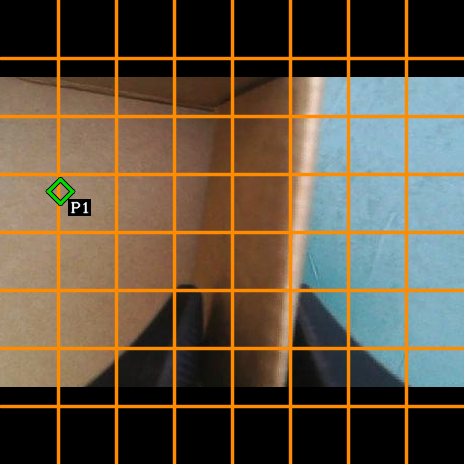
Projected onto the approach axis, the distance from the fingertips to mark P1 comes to 2.3 in.
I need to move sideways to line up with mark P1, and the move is 2.4 in left.
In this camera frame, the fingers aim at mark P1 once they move up.
